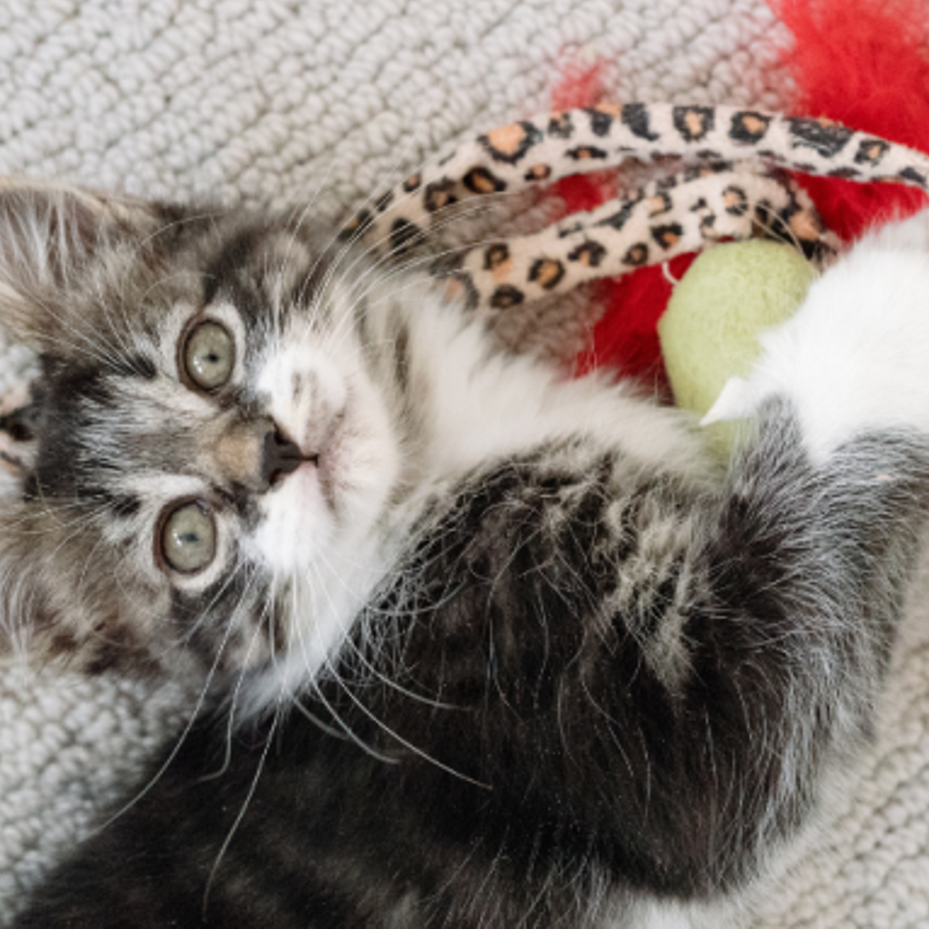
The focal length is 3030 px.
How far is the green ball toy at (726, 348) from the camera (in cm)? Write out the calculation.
Opposite edges: (791, 245), (703, 439)
Actual size ≈ 3.4 cm
Apparent size = sqrt((791 - 703)^2 + (439 - 245)^2) = 213 px
Depth = focal length * actual size / apparent size = 3030 * 3.4 / 213 = 48.4 cm
